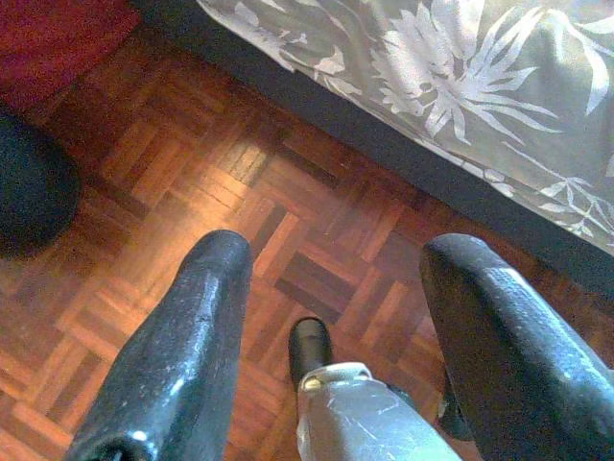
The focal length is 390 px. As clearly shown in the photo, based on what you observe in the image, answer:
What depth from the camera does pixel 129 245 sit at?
2.196ft

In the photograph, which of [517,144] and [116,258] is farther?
[116,258]

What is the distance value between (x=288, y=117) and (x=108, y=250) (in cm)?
39.1

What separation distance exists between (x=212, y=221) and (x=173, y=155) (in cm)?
13.9

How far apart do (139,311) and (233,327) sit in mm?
649

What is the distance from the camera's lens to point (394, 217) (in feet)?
2.27

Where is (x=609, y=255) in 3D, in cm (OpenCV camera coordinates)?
(39.0, 3.4, 49.1)

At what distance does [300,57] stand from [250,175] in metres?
0.26

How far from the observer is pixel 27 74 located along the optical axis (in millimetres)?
601

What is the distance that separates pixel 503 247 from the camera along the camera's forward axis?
698 millimetres

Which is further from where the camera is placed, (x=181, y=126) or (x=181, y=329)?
(x=181, y=126)

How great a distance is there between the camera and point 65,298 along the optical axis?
654mm

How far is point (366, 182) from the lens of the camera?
2.291 ft

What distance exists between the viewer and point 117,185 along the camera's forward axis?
68.1 cm

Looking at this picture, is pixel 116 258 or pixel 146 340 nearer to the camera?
pixel 146 340

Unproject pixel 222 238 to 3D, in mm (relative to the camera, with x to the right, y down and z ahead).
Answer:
(-21, 2, 94)

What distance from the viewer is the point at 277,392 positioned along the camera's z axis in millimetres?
651

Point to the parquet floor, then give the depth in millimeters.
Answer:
(192, 210), 681 millimeters
